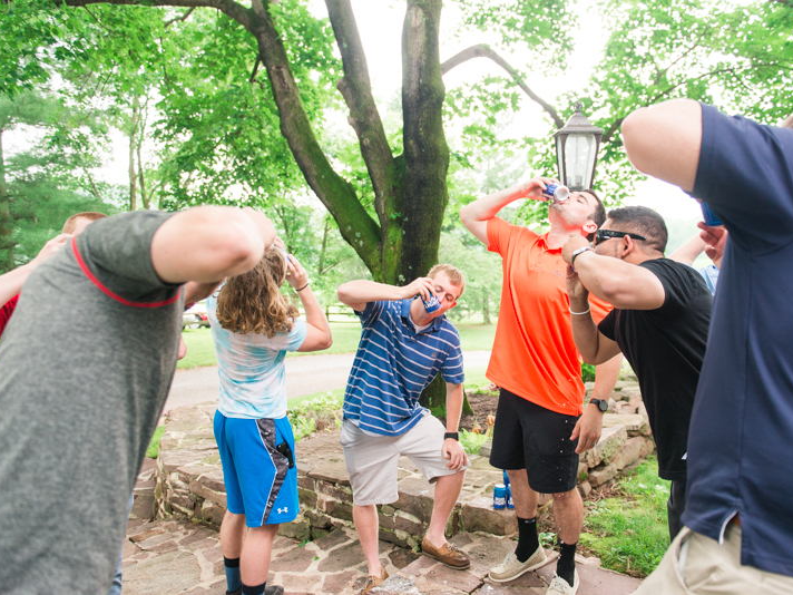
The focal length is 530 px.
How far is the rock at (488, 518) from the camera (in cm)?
356.2
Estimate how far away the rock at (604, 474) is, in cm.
456.6
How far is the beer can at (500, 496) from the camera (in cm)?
352.5
